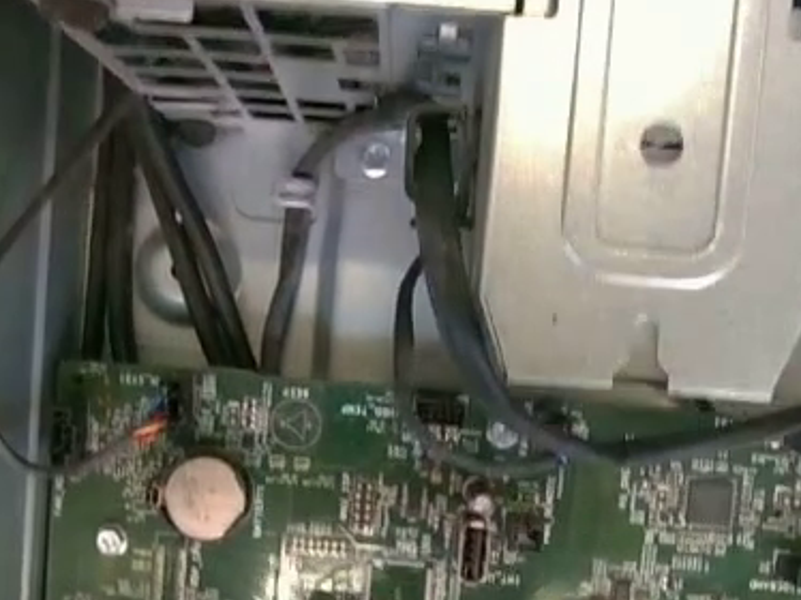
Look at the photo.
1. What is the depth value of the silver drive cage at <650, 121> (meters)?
About 0.122 m.
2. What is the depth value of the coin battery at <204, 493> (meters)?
About 0.204 m.
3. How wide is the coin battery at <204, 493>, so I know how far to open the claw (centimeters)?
My estimate is 2.1 cm.
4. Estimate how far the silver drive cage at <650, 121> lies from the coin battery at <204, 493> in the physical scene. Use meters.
Roughly 0.132 m.
